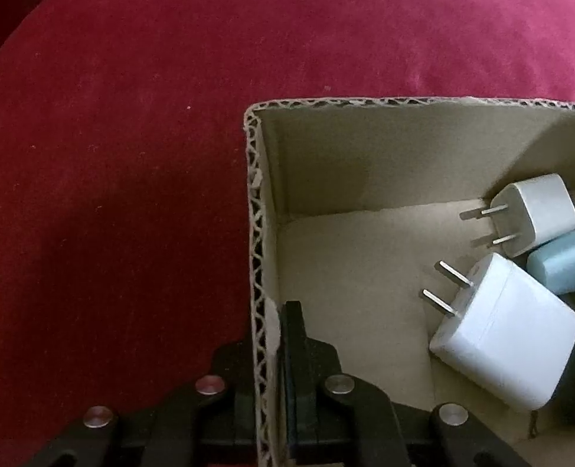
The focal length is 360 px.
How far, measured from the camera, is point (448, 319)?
0.406ft

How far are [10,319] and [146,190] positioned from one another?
98 millimetres

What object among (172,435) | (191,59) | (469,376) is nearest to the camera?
(172,435)

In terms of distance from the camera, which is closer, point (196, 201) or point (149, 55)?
point (196, 201)

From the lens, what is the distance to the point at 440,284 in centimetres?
13.6

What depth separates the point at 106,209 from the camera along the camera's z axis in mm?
159

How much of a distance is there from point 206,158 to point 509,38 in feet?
0.722

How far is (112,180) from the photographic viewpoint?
0.542 feet

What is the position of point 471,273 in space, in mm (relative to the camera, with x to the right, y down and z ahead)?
(71, 16, 128)

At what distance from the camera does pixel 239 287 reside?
14.3 centimetres

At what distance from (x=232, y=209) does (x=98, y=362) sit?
89 mm

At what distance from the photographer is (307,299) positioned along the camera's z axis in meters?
0.137

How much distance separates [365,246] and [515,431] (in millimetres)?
104

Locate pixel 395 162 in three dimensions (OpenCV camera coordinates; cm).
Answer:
(3.6, -2.3, 11.5)

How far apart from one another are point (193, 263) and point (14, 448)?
0.134 metres

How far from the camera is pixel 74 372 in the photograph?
130mm

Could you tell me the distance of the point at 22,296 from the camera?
144 millimetres

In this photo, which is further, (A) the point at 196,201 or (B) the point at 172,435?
(A) the point at 196,201

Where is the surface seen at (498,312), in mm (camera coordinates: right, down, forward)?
(73, 27, 109)

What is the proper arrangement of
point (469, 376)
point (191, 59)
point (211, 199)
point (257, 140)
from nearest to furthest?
point (257, 140) < point (469, 376) < point (211, 199) < point (191, 59)

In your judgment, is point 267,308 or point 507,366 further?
point 507,366

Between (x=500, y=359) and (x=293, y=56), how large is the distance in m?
0.180

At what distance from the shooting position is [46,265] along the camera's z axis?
0.491 ft
